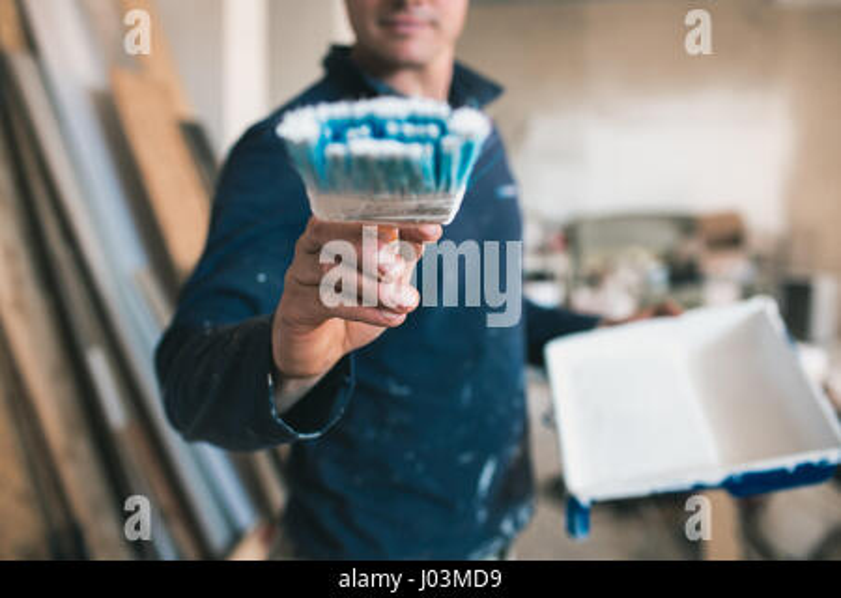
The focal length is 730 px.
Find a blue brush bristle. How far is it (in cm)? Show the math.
Position in the image: (385, 146)
Edge pixels: (286, 146), (481, 146)
Span in pixels = 481 − 286 = 195 px
Actual span ≈ 12.4 cm
Distance = focal length × actual span ÷ span in pixels = 730 × 12.4 ÷ 195 = 46.4 cm
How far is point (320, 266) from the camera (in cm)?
52.4
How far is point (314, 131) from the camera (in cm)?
46.6
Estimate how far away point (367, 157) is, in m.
0.450
